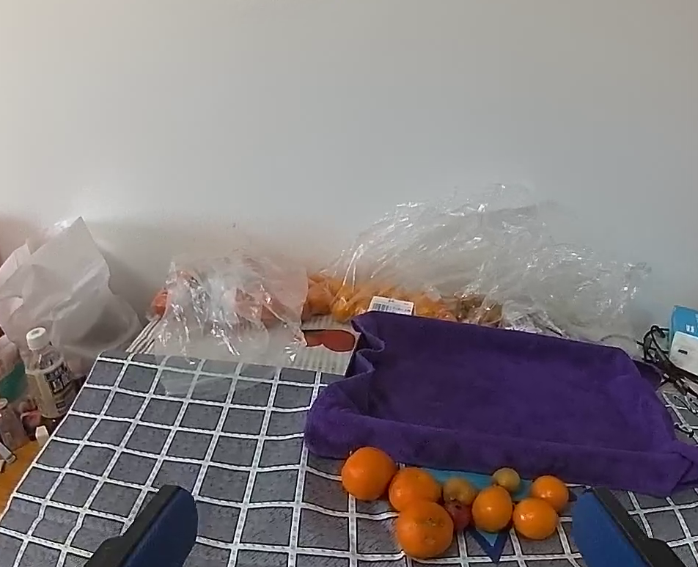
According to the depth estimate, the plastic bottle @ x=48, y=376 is 18.1 inches from the camera.
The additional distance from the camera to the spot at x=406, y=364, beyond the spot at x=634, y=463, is 7.0 inches.
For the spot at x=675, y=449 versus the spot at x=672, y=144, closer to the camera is the spot at x=675, y=449.
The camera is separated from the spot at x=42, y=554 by 8.9 inches.
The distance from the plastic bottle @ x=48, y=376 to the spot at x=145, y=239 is 11.3 inches.
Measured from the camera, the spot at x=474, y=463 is 13.4 inches away.
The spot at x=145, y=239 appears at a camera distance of 26.8 inches.
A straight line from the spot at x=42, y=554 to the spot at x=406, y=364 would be 16.0 inches long.
